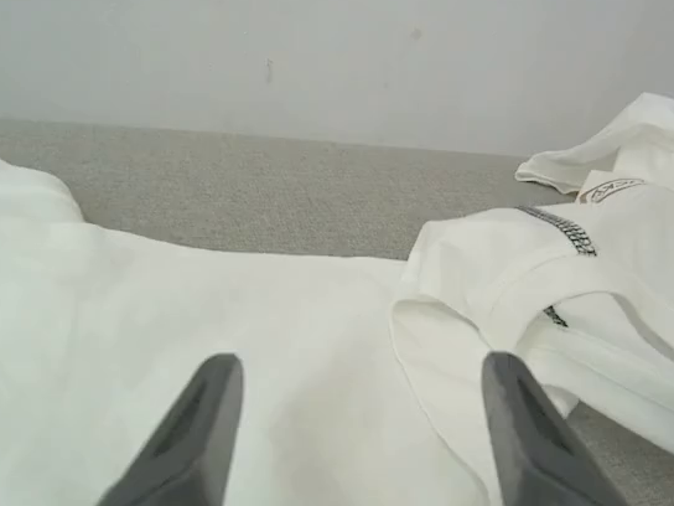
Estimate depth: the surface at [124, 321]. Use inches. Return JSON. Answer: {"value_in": 8.3}
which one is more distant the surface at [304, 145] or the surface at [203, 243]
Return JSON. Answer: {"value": "surface at [304, 145]"}
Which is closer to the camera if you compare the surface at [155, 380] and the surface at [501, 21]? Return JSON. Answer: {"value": "surface at [155, 380]"}
